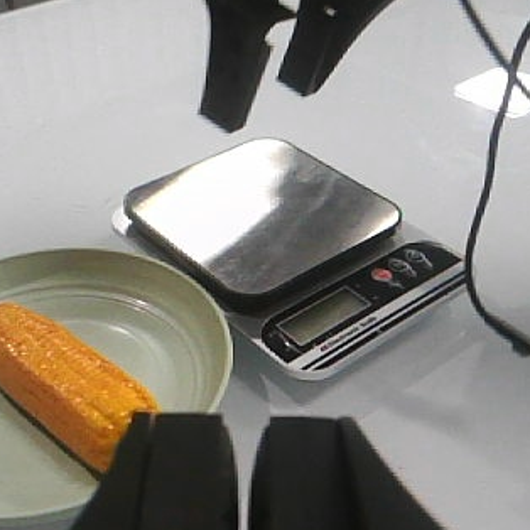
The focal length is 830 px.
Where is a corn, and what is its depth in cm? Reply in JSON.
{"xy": [76, 394], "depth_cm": 39.3}
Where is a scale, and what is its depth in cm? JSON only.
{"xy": [313, 267], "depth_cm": 47.7}
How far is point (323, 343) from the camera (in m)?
0.446
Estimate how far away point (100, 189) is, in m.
0.628
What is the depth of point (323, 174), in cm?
55.7
